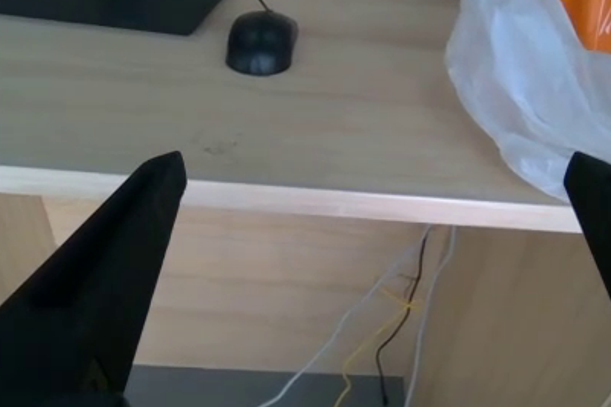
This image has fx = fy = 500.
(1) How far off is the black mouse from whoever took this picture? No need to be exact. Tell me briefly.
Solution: Looks like 37 cm.
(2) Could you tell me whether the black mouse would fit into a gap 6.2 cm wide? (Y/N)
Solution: Y
